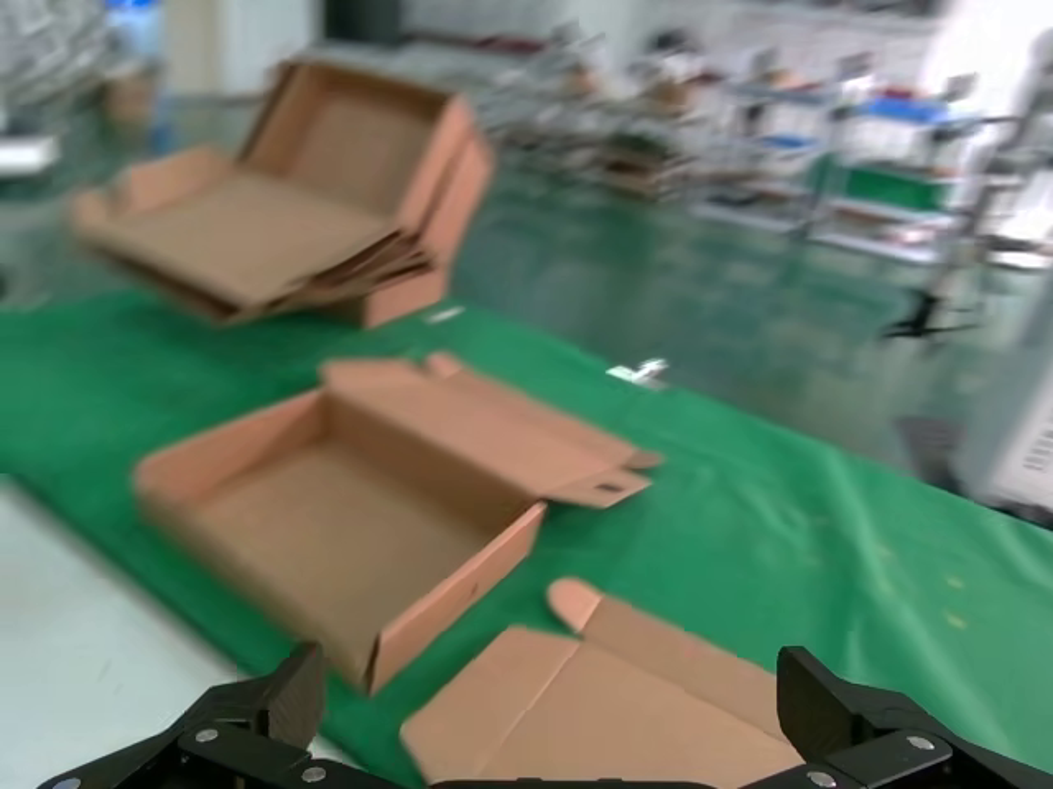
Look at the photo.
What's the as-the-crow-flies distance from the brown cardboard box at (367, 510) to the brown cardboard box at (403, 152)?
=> 50.3 cm.
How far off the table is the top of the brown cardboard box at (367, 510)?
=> 5.4 cm.
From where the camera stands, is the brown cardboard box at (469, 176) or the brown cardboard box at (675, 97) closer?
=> The brown cardboard box at (469, 176).
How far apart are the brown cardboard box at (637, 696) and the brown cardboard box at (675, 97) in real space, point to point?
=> 536.4 cm.
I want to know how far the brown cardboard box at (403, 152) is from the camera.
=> 82.4 cm.
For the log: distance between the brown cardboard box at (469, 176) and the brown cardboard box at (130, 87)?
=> 535.3 cm.
